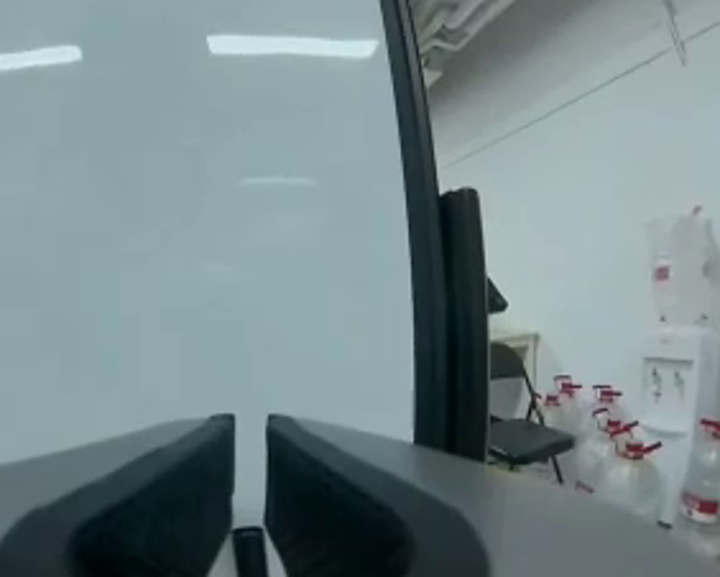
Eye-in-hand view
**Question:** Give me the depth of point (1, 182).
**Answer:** 143 millimeters

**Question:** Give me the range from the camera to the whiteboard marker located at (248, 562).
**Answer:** 178 millimeters

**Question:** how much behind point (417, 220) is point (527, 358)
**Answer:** 2453 millimeters

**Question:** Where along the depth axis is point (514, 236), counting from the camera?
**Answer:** 2901 millimeters

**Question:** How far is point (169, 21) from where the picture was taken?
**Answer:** 174 millimeters

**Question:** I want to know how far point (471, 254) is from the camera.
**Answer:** 214 millimeters

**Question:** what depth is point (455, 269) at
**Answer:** 218 millimeters

